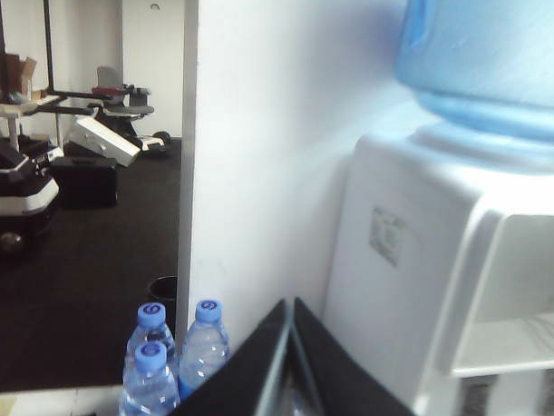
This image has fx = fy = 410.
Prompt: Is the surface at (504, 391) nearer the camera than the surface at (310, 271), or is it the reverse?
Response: The surface at (504, 391)

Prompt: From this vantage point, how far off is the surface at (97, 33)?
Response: About 4.98 meters

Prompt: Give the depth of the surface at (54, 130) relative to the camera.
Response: About 4.32 meters

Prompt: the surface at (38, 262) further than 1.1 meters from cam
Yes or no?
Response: Yes

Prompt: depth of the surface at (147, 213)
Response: About 3.15 meters

